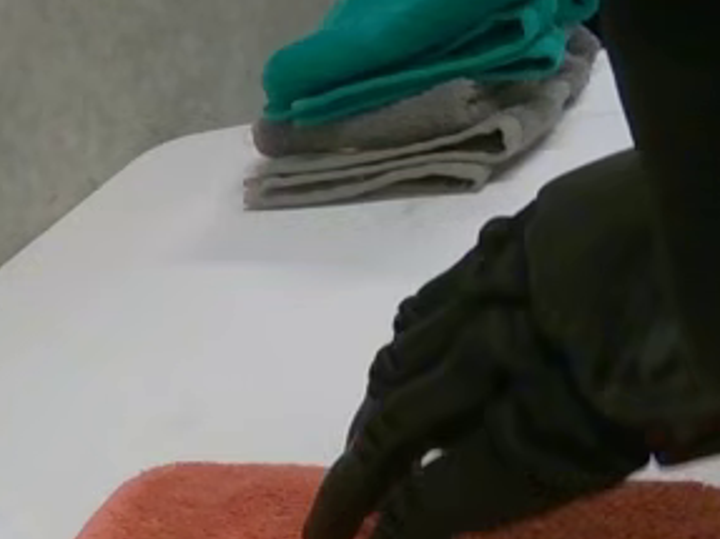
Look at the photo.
Measured from the camera, is pixel column 38, row 78 farther than pixel column 465, row 475?
(a) No
(b) Yes
Answer: (b)
Measured from the camera, is pixel column 84, row 38 farther than pixel column 201, row 437?
(a) No
(b) Yes
Answer: (b)
Measured from the camera, is pixel column 171, row 76 farther than pixel column 425, row 99?
(a) No
(b) Yes
Answer: (b)
What's the camera's distance to pixel column 365, row 261?
(a) 114.5 centimeters
(b) 41.2 centimeters
(c) 81.5 centimeters
(d) 57.9 centimeters
Answer: (d)
What is the direct line distance between pixel column 465, row 475 and pixel column 365, row 261?
(a) 35.9 centimeters
(b) 17.2 centimeters
Answer: (a)
